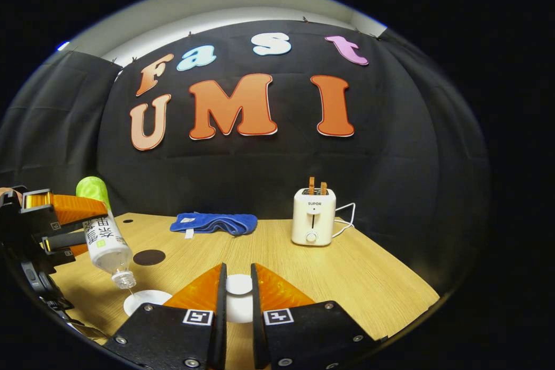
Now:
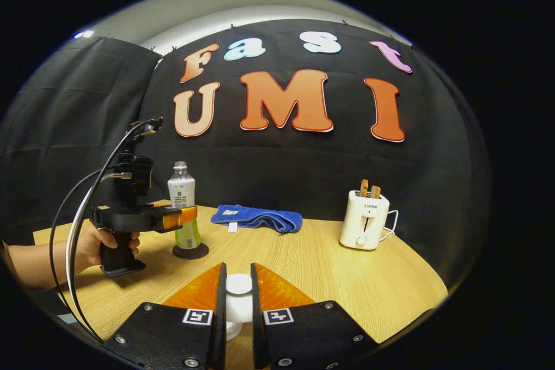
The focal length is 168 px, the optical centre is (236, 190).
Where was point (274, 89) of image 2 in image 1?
[220, 97]
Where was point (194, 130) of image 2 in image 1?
[149, 143]
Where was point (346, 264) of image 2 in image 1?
[297, 261]
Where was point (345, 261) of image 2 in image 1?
[296, 259]
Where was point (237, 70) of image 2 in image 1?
[188, 80]
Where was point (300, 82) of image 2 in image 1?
[245, 87]
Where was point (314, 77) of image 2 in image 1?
[259, 81]
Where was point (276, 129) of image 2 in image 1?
[223, 136]
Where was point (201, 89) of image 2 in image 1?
[154, 102]
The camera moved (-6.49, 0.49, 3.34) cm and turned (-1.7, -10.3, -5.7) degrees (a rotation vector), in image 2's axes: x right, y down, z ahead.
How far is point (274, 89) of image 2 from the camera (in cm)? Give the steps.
Match in image 1: (220, 97)
Lens distortion: too large to triangulate
Estimated depth ~ 53.5 cm
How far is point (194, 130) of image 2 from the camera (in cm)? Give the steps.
Match in image 1: (149, 143)
Lens distortion: too large to triangulate
Estimated depth ~ 71.9 cm
